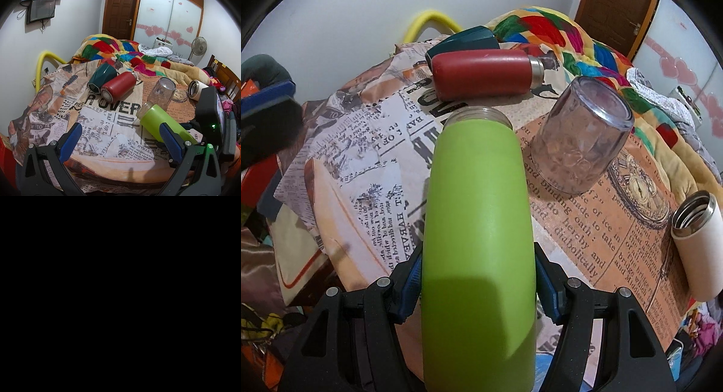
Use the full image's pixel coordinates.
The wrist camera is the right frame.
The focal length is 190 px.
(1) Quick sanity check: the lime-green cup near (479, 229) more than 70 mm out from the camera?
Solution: yes
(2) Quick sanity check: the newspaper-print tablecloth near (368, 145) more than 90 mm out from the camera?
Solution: yes
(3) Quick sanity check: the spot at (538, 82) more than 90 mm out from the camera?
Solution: yes
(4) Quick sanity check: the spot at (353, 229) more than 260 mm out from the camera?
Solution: no
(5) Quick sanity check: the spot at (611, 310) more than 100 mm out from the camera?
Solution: no
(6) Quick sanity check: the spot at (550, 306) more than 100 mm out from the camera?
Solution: no
